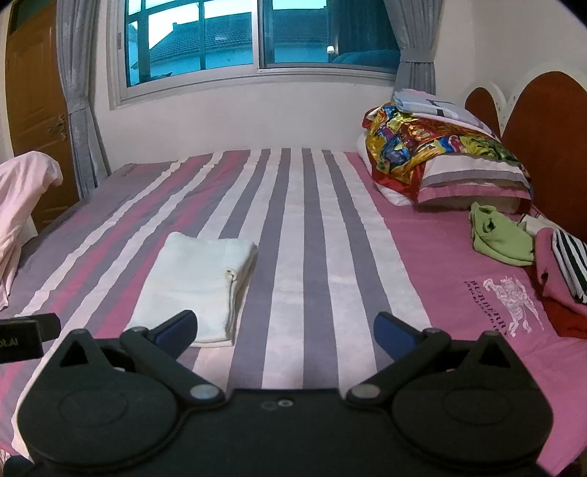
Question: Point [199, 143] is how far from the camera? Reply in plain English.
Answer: Measured from the camera, point [199, 143] is 1330mm away.

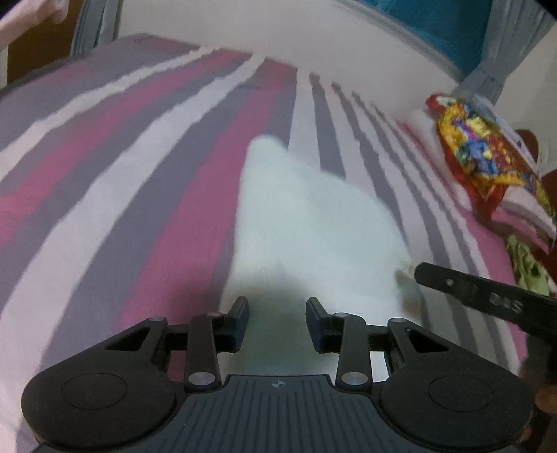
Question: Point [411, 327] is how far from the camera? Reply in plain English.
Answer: Measured from the camera, point [411, 327] is 87mm away.

